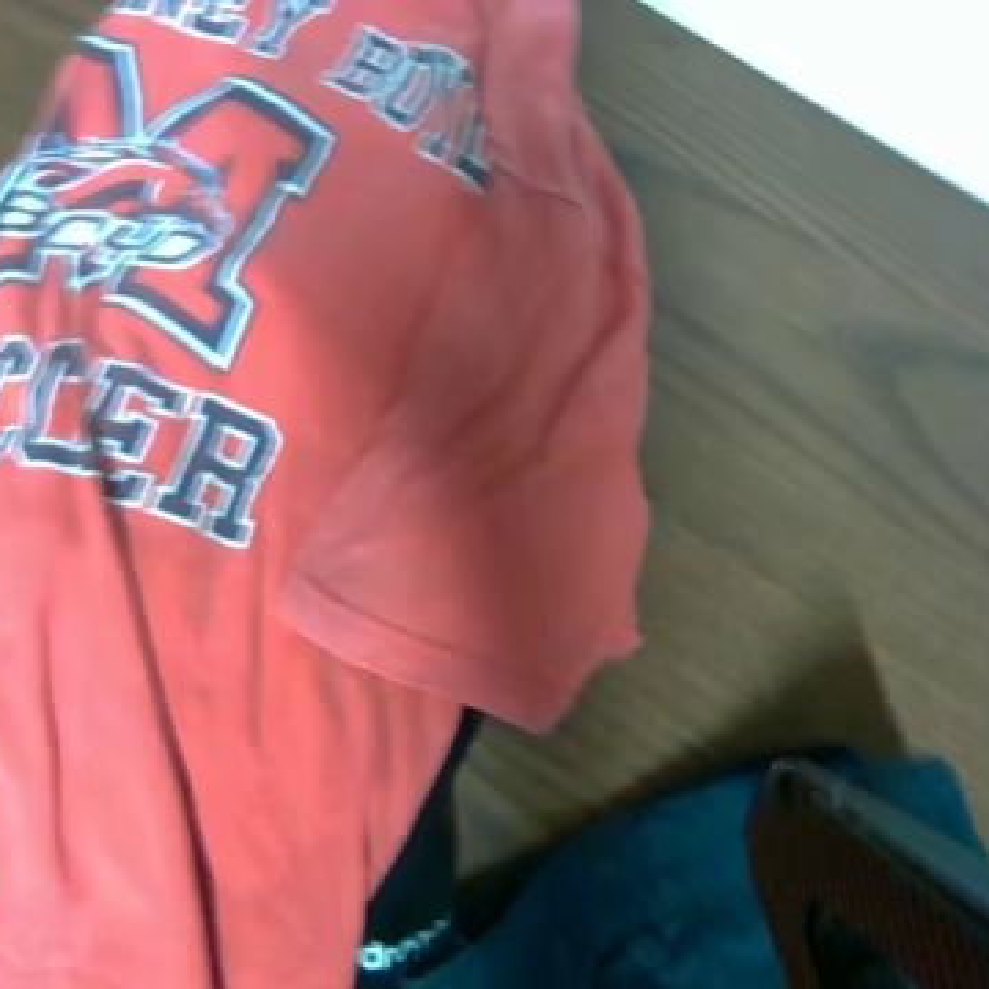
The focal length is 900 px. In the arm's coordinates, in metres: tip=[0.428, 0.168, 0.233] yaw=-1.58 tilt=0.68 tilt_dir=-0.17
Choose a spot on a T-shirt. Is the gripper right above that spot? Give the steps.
T-shirt: at (218, 517)
Spot straight below the gripper: (282, 728)
Error right in the image: about -0.025 m
Error up in the image: about 0.072 m
Image right, in the arm's axes = (cos(yaw), sin(yaw)) = (cos(-1.58), sin(-1.58)) = (-0.009, -1.000)
Image up, in the arm's axes = (-sin(yaw), cos(yaw)) = (1.000, -0.009)
Move = error right * image right + error up * image up = -0.025 * (-0.009, -1.000) + 0.072 * (1.000, -0.009) = (0.072, 0.024) m
New position = tip + move = (0.428, 0.168) + (0.072, 0.024) = (0.500, 0.192) m
Distance to move = sqrt(0.072^2 + 0.024^2) = 0.076 m
Lined up (within 0.02 m)? 0.076 >= 0.02, so no
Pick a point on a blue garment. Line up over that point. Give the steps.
Blue garment: at (633, 910)
Spot straight below the gripper: (282, 728)
Error right in the image: about 0.127 m
Error up in the image: about -0.063 m
Image right, in the arm's axes = (cos(yaw), sin(yaw)) = (cos(-1.58), sin(-1.58)) = (-0.009, -1.000)
Image up, in the arm's axes = (-sin(yaw), cos(yaw)) = (1.000, -0.009)
Move = error right * image right + error up * image up = 0.127 * (-0.009, -1.000) + (-0.063) * (1.000, -0.009) = (-0.064, -0.126) m
New position = tip + move = (0.428, 0.168) + (-0.064, -0.126) = (0.364, 0.042) m
Distance to move = sqrt((-0.064)^2 + (-0.126)^2) = 0.141 m
Lined up before moving (within 0.02 m)? 0.141 >= 0.02, so no
